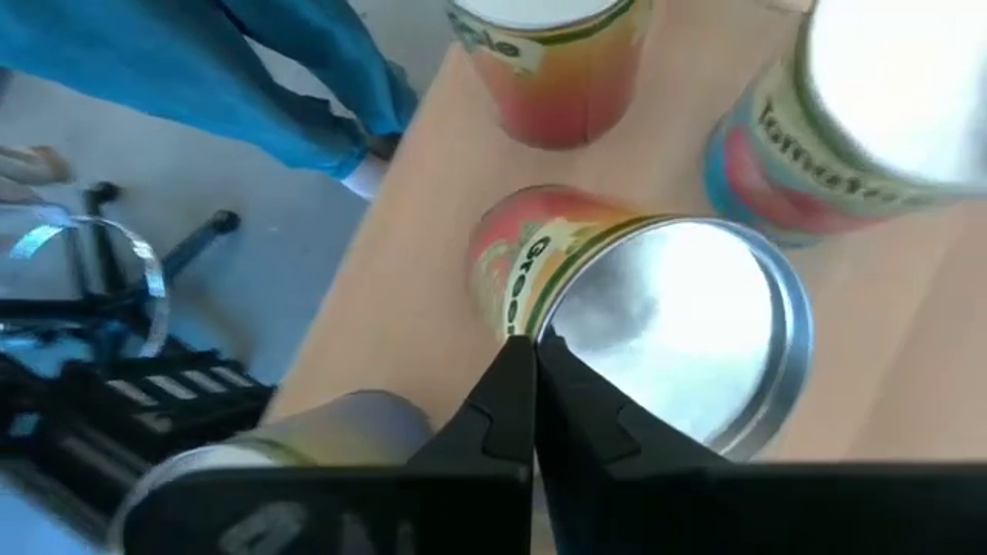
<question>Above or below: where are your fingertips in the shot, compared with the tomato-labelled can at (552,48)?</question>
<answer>The fingertips appear below the tomato-labelled can at (552,48) in the shot.</answer>
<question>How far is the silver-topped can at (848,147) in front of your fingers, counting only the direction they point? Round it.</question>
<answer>The silver-topped can at (848,147): 1 inch.</answer>
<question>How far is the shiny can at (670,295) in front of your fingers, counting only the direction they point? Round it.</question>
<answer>The shiny can at (670,295): 1 inch.</answer>
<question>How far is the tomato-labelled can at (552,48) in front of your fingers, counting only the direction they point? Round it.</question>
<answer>The tomato-labelled can at (552,48): 2 inches.</answer>
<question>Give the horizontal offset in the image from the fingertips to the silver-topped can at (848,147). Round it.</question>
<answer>Estimate: 3 inches right.</answer>
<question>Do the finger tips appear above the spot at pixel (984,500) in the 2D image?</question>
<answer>Yes.</answer>
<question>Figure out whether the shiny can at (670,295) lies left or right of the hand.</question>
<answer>From what I can see, right.</answer>
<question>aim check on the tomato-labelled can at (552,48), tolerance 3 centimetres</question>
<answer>no</answer>
